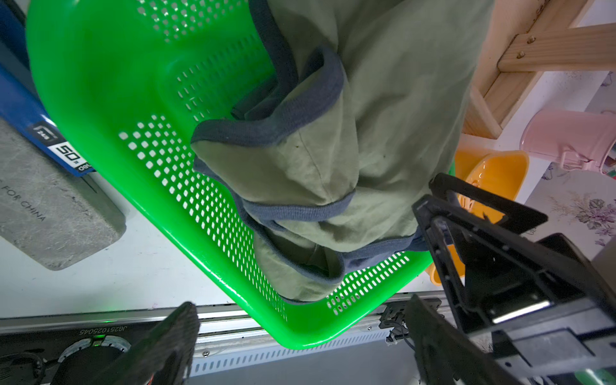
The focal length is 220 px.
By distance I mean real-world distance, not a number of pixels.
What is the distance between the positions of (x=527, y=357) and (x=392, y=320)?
45.7 centimetres

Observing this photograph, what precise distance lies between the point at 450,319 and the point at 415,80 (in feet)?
2.396

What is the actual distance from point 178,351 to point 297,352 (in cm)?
43.7

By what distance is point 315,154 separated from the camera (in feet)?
0.431

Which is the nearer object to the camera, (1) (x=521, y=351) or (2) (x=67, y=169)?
(1) (x=521, y=351)

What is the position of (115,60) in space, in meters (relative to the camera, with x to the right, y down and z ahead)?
(-0.120, -0.077, 0.137)

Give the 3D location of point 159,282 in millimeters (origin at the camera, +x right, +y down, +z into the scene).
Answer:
(-183, 110, 273)

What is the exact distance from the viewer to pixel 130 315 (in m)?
0.280

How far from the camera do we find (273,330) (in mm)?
230

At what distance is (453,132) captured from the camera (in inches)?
7.53

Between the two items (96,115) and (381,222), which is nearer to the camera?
(96,115)

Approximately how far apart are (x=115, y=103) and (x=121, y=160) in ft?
0.127

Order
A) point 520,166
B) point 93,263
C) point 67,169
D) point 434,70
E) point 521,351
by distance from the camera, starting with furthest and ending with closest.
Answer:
point 520,166 > point 93,263 > point 67,169 > point 434,70 > point 521,351

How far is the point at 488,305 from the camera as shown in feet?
0.413

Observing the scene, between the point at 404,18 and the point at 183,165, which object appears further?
the point at 183,165

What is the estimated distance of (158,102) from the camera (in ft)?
0.629

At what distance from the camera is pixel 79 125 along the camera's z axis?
0.116m

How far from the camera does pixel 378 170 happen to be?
172 millimetres

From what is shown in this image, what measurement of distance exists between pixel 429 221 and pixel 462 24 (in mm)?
124

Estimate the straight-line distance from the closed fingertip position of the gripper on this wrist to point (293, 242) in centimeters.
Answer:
10.2

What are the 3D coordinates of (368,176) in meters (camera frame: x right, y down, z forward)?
(0.051, -0.010, 0.173)

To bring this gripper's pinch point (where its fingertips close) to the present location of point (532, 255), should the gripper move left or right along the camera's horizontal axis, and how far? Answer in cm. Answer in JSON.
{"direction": "right", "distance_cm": 12.2}

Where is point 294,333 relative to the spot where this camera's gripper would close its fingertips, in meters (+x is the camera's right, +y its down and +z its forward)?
(-0.012, 0.109, 0.161)

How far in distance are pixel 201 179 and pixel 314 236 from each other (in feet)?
0.400

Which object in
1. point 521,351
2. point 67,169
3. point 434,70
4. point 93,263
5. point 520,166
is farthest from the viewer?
point 520,166

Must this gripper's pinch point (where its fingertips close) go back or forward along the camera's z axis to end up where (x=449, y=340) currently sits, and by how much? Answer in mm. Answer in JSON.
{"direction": "back", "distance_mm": 25}

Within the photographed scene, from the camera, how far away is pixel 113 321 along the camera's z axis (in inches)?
10.73
